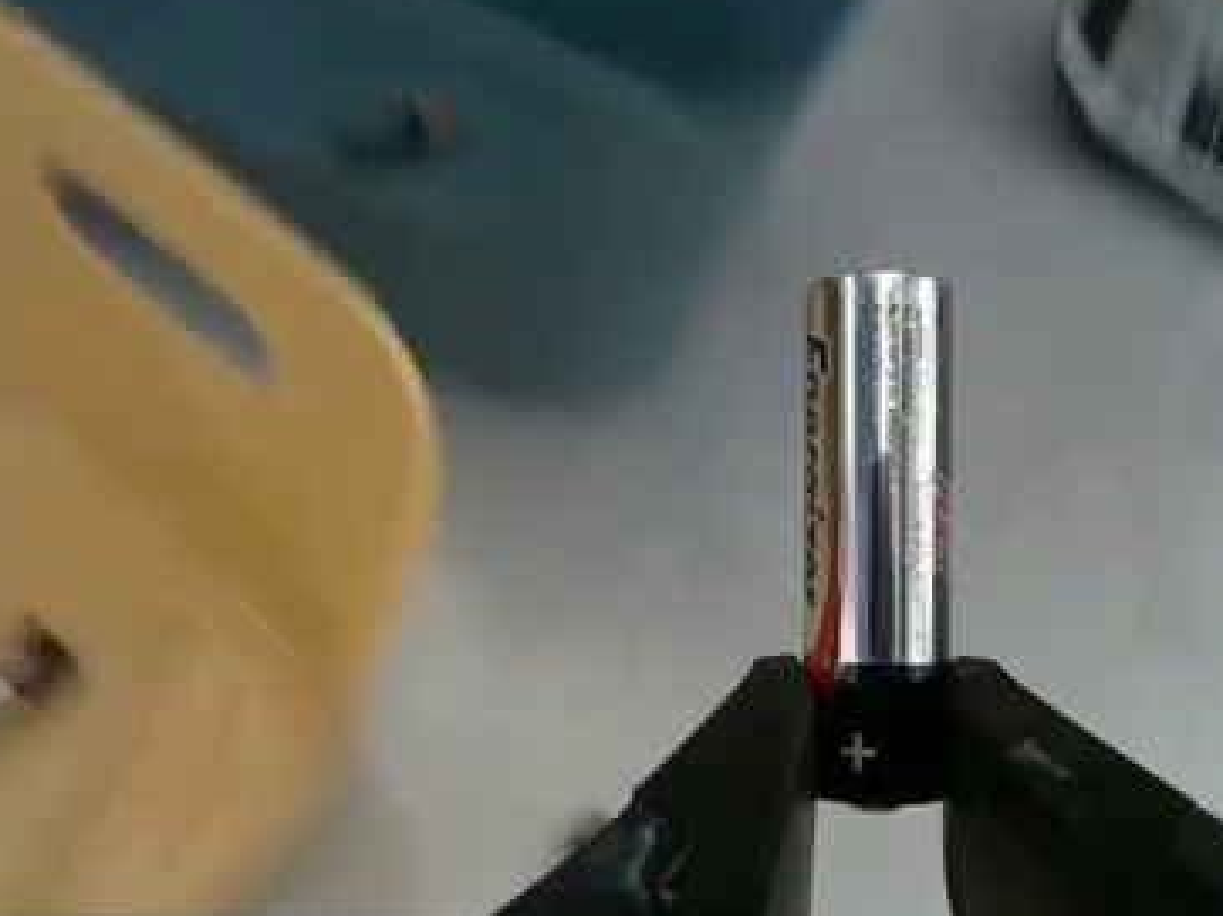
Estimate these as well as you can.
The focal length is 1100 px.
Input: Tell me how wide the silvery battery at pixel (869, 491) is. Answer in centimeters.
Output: 1.4 cm
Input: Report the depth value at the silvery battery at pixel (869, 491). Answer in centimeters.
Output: 11.0 cm
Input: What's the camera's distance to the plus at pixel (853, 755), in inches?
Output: 4.0 in
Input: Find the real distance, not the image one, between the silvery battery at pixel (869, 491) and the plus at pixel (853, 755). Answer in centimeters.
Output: 2.6 cm
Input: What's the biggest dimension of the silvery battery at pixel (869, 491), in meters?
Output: 0.054 m
